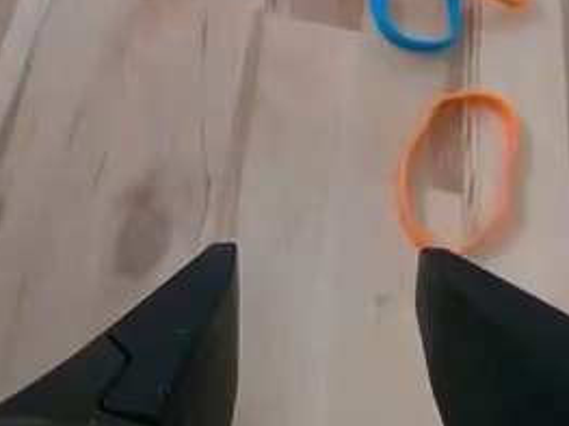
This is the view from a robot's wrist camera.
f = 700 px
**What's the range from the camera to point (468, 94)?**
27.4 cm.

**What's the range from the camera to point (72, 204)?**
23.4 cm.

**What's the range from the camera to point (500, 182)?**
26.6 cm.

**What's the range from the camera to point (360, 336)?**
23.7 cm.

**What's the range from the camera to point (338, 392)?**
22.9 cm.

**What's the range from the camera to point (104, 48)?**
25.7 cm.

